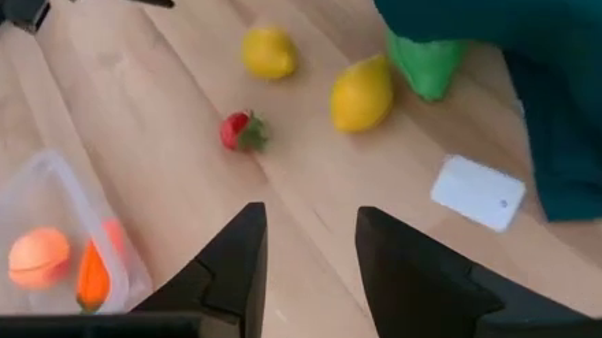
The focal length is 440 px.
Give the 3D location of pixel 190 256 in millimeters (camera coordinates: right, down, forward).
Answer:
(-91, 72, 360)

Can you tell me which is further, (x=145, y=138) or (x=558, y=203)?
(x=145, y=138)

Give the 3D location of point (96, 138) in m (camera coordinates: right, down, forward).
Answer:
(-0.213, -0.031, 0.440)

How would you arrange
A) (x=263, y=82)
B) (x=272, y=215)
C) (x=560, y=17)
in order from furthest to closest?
1. (x=263, y=82)
2. (x=272, y=215)
3. (x=560, y=17)

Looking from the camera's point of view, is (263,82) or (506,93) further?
(263,82)

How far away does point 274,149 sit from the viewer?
35.9cm

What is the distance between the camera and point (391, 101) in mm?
318

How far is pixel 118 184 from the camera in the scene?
16.21 inches

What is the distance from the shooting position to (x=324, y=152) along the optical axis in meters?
0.34

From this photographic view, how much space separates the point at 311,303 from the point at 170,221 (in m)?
0.14

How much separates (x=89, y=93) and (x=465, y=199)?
391 mm

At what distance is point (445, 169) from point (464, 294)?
25.1 centimetres

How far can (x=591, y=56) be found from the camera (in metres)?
0.20

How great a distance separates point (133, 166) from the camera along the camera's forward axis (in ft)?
1.35

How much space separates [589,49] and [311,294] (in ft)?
0.71

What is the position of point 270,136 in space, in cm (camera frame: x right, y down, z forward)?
(-2.6, -2.7, 36.4)

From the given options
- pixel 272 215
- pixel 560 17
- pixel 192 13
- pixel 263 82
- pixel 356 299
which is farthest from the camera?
pixel 192 13

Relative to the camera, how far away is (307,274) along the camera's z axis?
321mm

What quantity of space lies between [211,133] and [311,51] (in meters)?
0.11

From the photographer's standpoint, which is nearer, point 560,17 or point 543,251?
point 560,17

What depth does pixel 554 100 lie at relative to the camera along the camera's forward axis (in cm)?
28.2

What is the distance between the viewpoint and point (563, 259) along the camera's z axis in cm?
27.0

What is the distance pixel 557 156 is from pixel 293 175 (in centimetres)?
17.4
